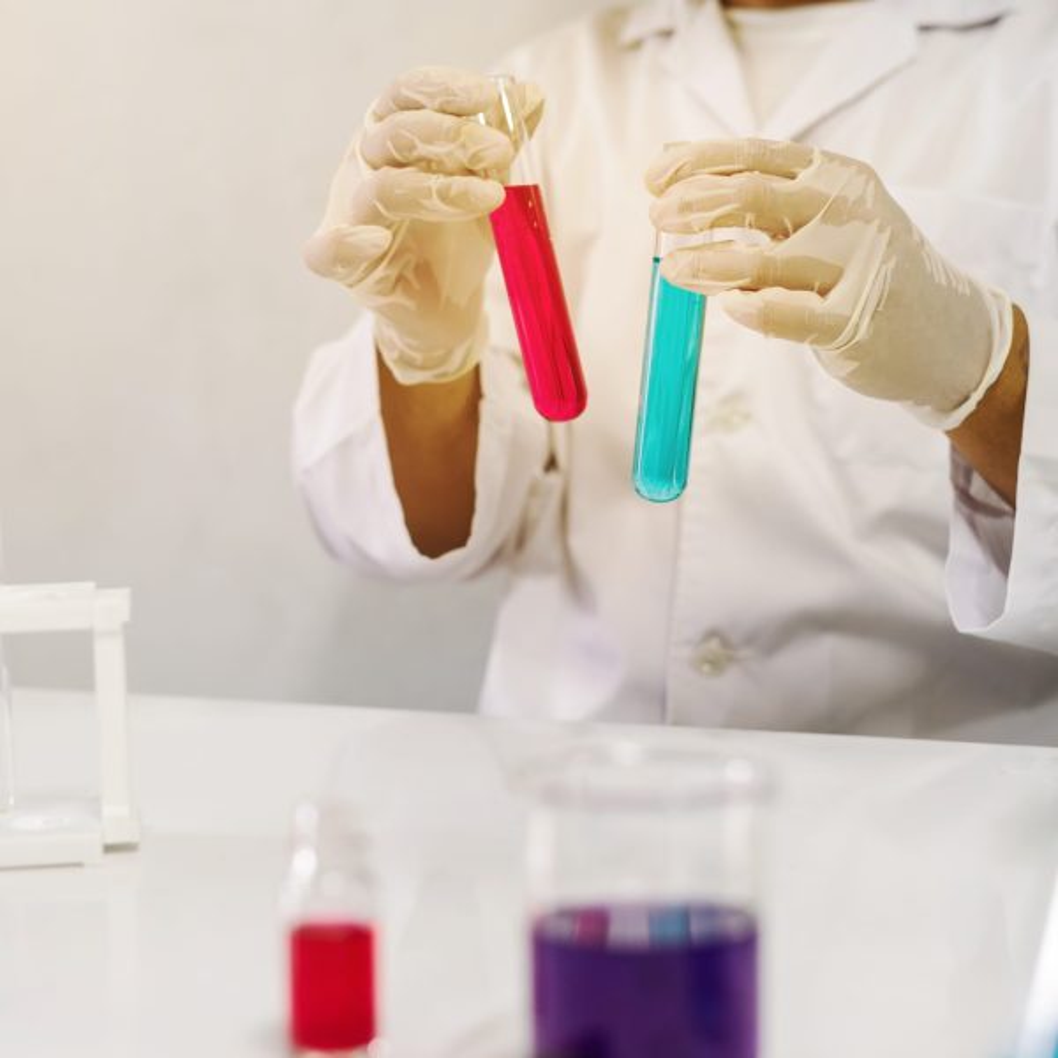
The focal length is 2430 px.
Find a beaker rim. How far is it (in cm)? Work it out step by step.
Location: (642, 778)
Edges: (515, 776), (773, 780)
Apparent size = sqrt((773 - 515)**2 + (780 - 776)**2) = 258 px
True size ~ 7.2 cm
Depth = focal length * true size / apparent size = 2430 * 7.2 / 258 = 67.8 cm
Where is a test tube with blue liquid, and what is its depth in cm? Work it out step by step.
Location: (667, 381)
Edges: (660, 501), (678, 237)
Apparent size = sqrt((678 - 660)**2 + (501 - 237)**2) = 265 px
True size ~ 11.3 cm
Depth = focal length * true size / apparent size = 2430 * 11.3 / 265 = 103.6 cm
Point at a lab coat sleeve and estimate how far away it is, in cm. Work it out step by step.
Location: (367, 473)
Edges: (297, 431), (529, 501)
Apparent size = sqrt((529 - 297)**2 + (501 - 431)**2) = 242 px
True size ~ 13.2 cm
Depth = focal length * true size / apparent size = 2430 * 13.2 / 242 = 132.5 cm
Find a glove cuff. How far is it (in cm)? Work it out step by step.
Location: (990, 371)
Edges: (940, 429), (1013, 304)
Apparent size = sqrt((1013 - 940)**2 + (429 - 304)**2) = 145 px
True size ~ 6.7 cm
Depth = focal length * true size / apparent size = 2430 * 6.7 / 145 = 112.3 cm
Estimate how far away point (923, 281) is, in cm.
108.4
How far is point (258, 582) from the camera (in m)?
1.59
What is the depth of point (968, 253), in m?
1.27
